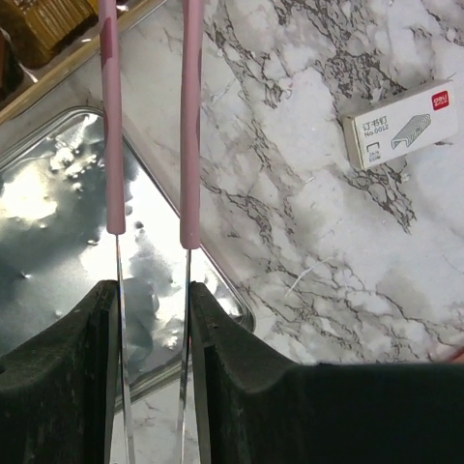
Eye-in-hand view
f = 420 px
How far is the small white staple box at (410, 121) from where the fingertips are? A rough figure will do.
About 17 cm straight-line.
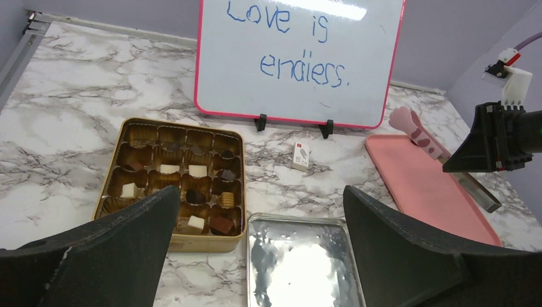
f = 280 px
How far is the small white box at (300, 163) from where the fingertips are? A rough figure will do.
About 37 cm straight-line.
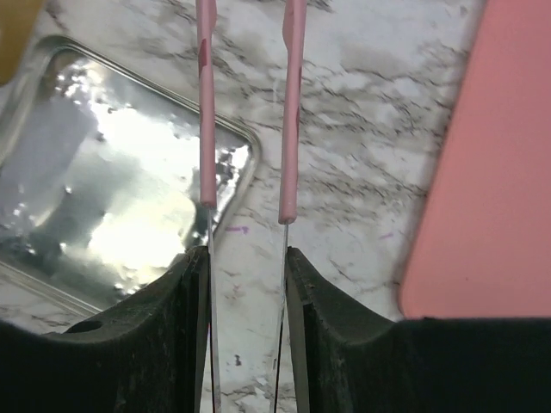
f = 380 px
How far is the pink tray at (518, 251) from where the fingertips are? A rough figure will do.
About 26 cm straight-line.
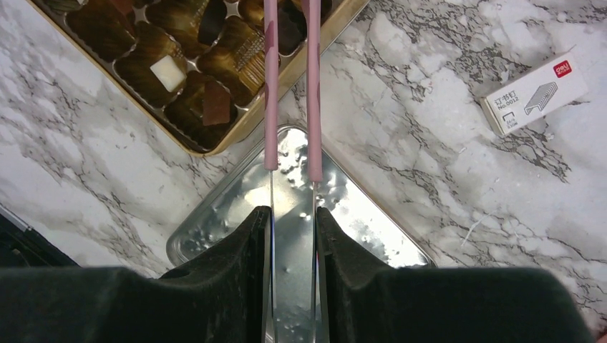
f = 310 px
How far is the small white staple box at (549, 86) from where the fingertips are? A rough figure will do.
About 19 cm straight-line.
